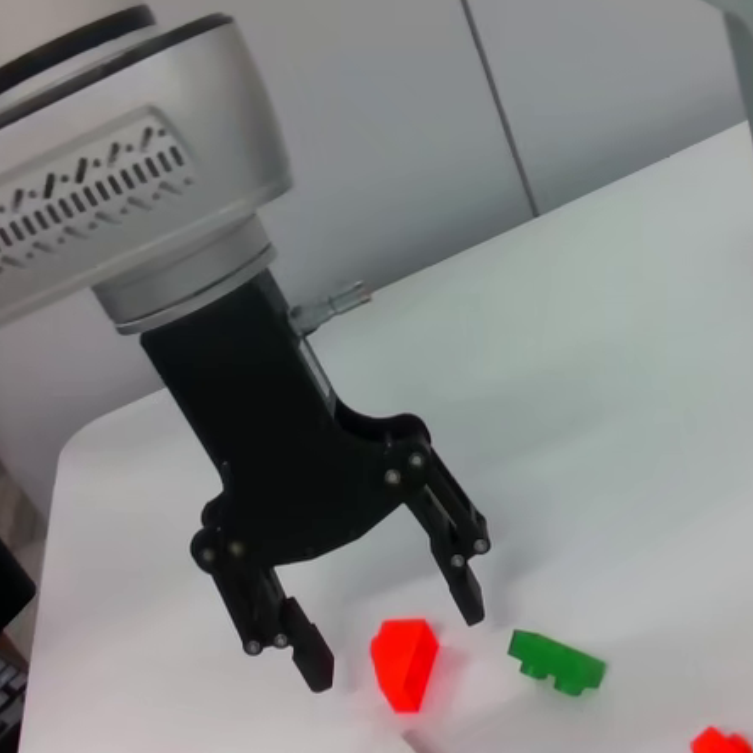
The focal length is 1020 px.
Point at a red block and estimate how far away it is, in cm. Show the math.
Pixel: (406, 662)
Edge pixels: (405, 619), (405, 713)
Apparent size = 713 - 619 = 94 px
True size ≈ 3.4 cm
Depth = focal length × true size / apparent size = 1020 × 3.4 / 94 = 36.9 cm
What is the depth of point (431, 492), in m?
0.357
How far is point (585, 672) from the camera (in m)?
0.363
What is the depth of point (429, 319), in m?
0.615
